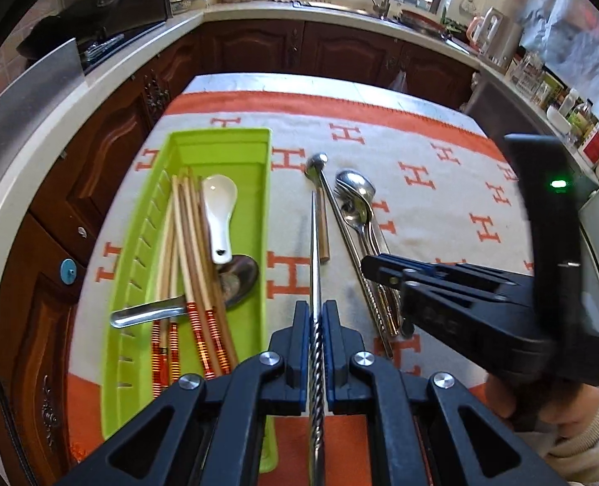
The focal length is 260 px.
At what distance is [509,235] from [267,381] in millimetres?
395

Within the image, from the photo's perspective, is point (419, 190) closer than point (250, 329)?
No

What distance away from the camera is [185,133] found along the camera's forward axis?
0.250m

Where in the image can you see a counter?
(274,11)

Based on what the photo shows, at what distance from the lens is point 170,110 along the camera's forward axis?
13.68 inches

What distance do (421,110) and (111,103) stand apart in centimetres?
61.3

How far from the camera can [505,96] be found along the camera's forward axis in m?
0.599

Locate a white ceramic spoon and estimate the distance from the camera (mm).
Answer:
(218, 204), 240 mm

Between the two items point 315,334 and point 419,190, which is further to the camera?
point 419,190

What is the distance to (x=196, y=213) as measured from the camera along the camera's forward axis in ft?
0.752

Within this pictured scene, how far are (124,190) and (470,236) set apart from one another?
43.8 centimetres

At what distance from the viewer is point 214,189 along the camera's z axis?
24.9 cm

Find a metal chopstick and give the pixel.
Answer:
(314, 254)

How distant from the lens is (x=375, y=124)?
375 millimetres

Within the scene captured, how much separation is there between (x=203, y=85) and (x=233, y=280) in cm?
41.7

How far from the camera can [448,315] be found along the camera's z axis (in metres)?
0.096

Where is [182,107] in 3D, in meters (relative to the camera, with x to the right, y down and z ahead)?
(-0.198, -0.226, 0.354)

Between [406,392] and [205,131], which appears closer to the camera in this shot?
[406,392]

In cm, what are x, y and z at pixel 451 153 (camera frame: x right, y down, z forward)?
(26.3, -15.8, 37.0)

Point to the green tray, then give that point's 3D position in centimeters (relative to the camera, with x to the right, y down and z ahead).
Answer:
(212, 142), at (-9.9, -11.4, 26.3)

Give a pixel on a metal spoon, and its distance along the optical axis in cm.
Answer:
(237, 275), 20.3 cm

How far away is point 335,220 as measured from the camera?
0.263m
